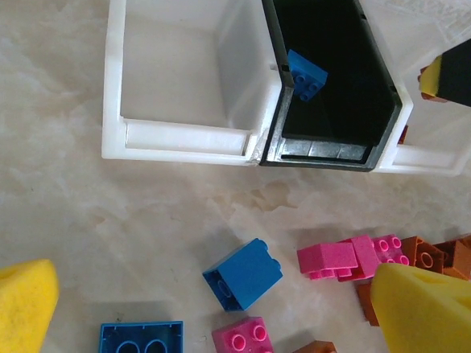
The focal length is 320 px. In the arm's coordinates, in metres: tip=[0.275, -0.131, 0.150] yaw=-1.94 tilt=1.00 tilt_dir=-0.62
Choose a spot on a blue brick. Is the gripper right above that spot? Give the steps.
Blue brick: pixel (241, 278)
Spot straight below the gripper: (138, 308)
Offset right in the picture ≈ 0.060 m
Offset up in the picture ≈ 0.018 m
Picture right, in the arm's axes = (cos(yaw), sin(yaw)) = (cos(-1.94), sin(-1.94)) = (-0.361, -0.933)
Picture up, in the arm's axes = (-sin(yaw), cos(yaw)) = (0.933, -0.361)
Move = offset right × picture right + offset up × picture up = 0.060 × (-0.361, -0.933) + 0.018 × (0.933, -0.361) = (-0.005, -0.062) m
New position = tip + move = (0.275, -0.131) + (-0.005, -0.062) = (0.270, -0.193) m
Length of the move = √((-0.005)² + (-0.062)²) = 0.062 m
Lined up (within 0.02 m)? 0.062 ≥ 0.02, so no
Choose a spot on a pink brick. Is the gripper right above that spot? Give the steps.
Pink brick: pixel (245, 336)
Spot straight below the gripper: (138, 308)
Offset right in the picture ≈ 0.068 m
Offset up in the picture ≈ -0.017 m
Picture right, in the arm's axes = (cos(yaw), sin(yaw)) = (cos(-1.94), sin(-1.94)) = (-0.361, -0.933)
Picture up, in the arm's axes = (-sin(yaw), cos(yaw)) = (0.933, -0.361)
Move = offset right × picture right + offset up × picture up = 0.068 × (-0.361, -0.933) + (-0.017) × (0.933, -0.361) = (-0.040, -0.057) m
New position = tip + move = (0.275, -0.131) + (-0.040, -0.057) = (0.235, -0.188) m
Length of the move = √((-0.040)² + (-0.057)²) = 0.070 m
Lined up (within 0.02 m)? 0.070 ≥ 0.02, so no
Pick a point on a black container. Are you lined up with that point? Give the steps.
Black container: pixel (316, 10)
Spot straight below the gripper: (138, 308)
Offset right in the picture ≈ 0.139 m
Offset up in the picture ≈ 0.281 m
Picture right, in the arm's axes = (cos(yaw), sin(yaw)) = (cos(-1.94), sin(-1.94)) = (-0.361, -0.933)
Picture up, in the arm's axes = (-sin(yaw), cos(yaw)) = (0.933, -0.361)
Move = offset right × picture right + offset up × picture up = 0.139 × (-0.361, -0.933) + 0.281 × (0.933, -0.361) = (0.212, -0.231) m
New position = tip + move = (0.275, -0.131) + (0.212, -0.231) = (0.487, -0.362) m
Length of the move = √(0.212² + (-0.231)²) = 0.314 m
Lined up (within 0.02 m)? 0.314 ≥ 0.02, so no
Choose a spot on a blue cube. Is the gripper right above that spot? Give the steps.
Blue cube: pixel (309, 77)
Spot straight below the gripper: (138, 308)
Offset right in the picture ≈ 0.139 m
Offset up in the picture ≈ 0.212 m
Picture right, in the arm's axes = (cos(yaw), sin(yaw)) = (cos(-1.94), sin(-1.94)) = (-0.361, -0.933)
Picture up, in the arm's axes = (-sin(yaw), cos(yaw)) = (0.933, -0.361)
Move = offset right × picture right + offset up × picture up = 0.139 × (-0.361, -0.933) + 0.212 × (0.933, -0.361) = (0.148, -0.206) m
New position = tip + move = (0.275, -0.131) + (0.148, -0.206) = (0.423, -0.337) m
Length of the move = √(0.148² + (-0.206)²) = 0.254 m
Lined up (within 0.02 m)? 0.254 ≥ 0.02, so no
